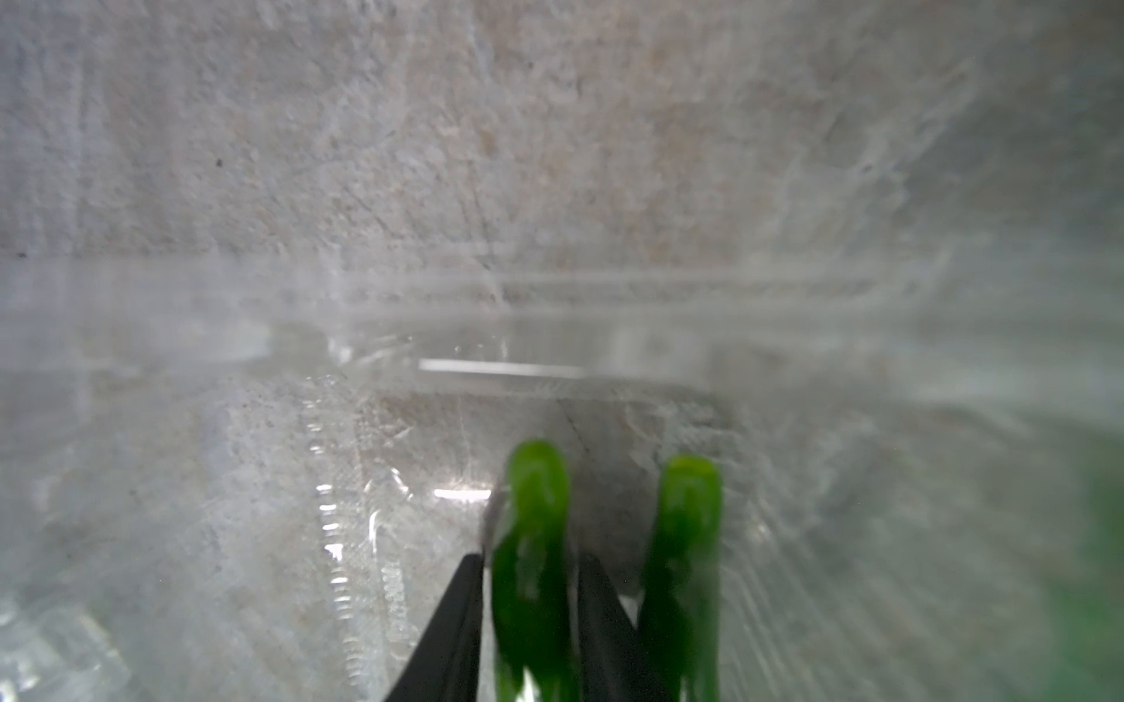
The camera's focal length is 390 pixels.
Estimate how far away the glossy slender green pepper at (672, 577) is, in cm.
9.4
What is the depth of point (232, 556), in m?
0.119
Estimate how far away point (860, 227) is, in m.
0.072
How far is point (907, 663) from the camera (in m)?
0.090
